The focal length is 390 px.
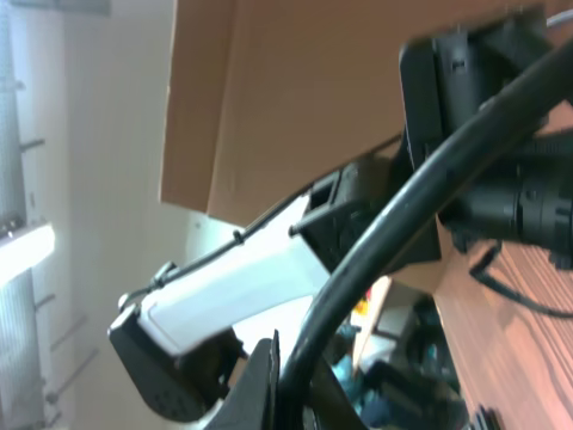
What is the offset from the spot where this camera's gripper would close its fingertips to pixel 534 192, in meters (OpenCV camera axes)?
(0.122, -0.046, 0.095)

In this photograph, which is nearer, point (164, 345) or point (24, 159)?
point (164, 345)

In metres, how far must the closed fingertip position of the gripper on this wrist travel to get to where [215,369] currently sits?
0.300

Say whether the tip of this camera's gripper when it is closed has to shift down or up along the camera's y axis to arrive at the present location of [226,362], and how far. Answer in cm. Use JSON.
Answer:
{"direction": "down", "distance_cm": 10.9}

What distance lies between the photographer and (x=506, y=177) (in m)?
0.201

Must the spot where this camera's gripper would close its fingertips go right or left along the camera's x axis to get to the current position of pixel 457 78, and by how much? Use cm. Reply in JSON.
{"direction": "right", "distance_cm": 8.4}

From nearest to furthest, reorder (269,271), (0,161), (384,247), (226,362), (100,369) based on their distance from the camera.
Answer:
(384,247) < (269,271) < (226,362) < (0,161) < (100,369)

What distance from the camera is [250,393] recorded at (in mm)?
66

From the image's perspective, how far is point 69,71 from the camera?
2290mm

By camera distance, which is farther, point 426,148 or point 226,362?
point 226,362

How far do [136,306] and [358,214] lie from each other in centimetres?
20.9

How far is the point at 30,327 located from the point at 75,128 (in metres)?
1.261

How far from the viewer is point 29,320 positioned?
2.352 meters

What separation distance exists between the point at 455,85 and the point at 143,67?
2.352m

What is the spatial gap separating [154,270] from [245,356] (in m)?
2.426

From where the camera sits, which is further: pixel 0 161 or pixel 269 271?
pixel 0 161

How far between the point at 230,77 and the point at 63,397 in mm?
3171

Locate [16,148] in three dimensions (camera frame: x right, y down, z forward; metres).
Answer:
(-1.383, -0.340, 1.974)

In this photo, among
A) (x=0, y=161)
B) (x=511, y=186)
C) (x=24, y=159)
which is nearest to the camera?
(x=511, y=186)

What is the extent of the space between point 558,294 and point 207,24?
0.808 m

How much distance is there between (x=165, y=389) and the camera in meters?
0.333

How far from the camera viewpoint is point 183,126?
0.937m

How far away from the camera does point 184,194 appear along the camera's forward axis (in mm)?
1008

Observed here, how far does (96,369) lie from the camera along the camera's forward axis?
3.023 metres

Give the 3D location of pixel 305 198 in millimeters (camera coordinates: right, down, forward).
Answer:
(13, -12, 277)

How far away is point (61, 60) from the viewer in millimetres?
2254

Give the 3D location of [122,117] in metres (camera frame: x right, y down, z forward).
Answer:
(-0.990, -0.588, 2.336)
